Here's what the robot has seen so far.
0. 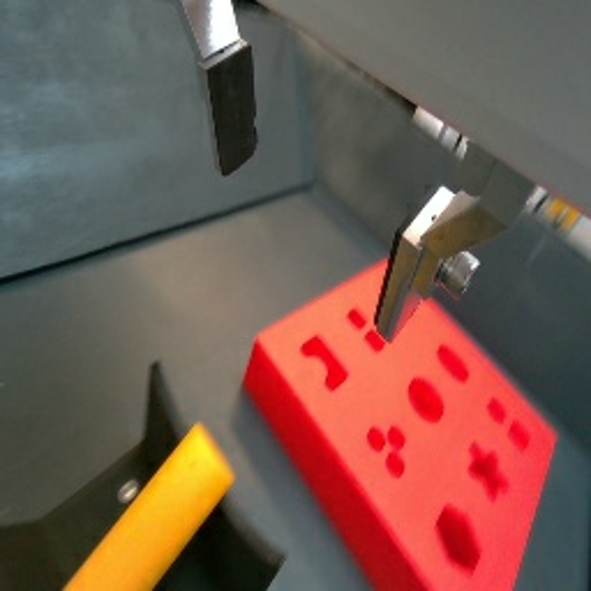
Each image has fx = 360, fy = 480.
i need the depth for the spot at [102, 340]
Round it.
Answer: Close to 31 cm.
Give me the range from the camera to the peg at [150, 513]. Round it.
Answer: 19 cm or so.
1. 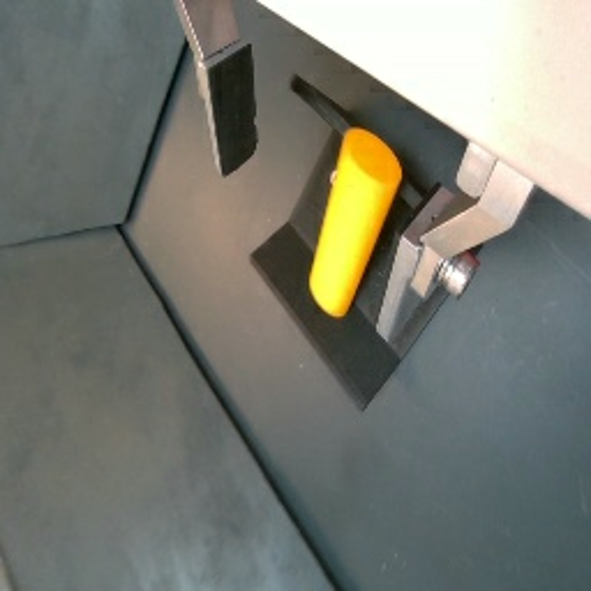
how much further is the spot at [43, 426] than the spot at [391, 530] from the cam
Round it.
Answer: About 7 cm.
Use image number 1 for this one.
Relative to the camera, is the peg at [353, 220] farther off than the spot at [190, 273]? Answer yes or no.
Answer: no
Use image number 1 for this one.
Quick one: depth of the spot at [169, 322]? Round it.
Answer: Maybe 38 cm.
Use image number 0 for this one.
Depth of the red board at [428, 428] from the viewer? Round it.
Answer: About 31 cm from the camera.
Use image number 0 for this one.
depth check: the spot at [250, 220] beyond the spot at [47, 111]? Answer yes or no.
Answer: yes
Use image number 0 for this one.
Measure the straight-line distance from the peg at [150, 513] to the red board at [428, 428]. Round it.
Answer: Roughly 23 cm.
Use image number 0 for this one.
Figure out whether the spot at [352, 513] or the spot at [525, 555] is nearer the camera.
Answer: The spot at [352, 513] is in front.
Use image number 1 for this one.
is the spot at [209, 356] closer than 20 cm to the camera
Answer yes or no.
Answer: no
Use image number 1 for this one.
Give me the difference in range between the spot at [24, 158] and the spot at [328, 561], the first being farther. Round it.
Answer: Roughly 6 cm.
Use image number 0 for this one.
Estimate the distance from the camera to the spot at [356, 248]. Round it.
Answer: About 55 cm from the camera.
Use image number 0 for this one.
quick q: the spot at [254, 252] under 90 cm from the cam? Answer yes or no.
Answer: yes
